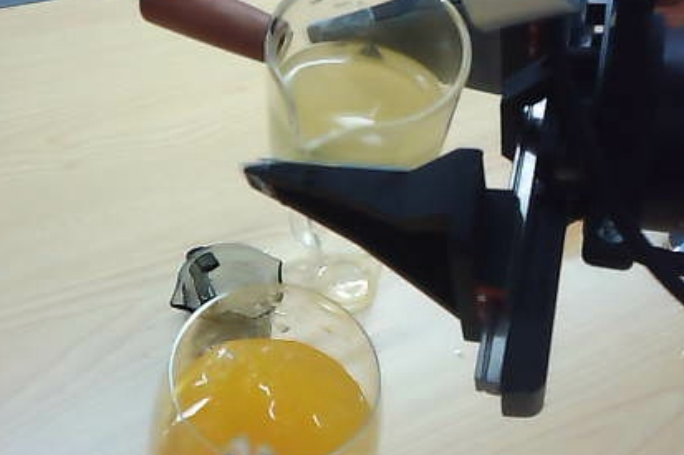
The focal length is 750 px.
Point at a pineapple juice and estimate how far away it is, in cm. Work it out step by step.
Location: (358, 98)
Edge pixels: (276, 97), (451, 109)
Apparent size = √((451 - 276)² + (109 - 97)²) = 175 px
Actual size ≈ 5.0 cm
Distance = focal length · actual size / apparent size = 750 · 5.0 / 175 = 21.4 cm
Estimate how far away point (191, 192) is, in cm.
55.7
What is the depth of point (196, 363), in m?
0.230
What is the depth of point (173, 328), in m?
0.468
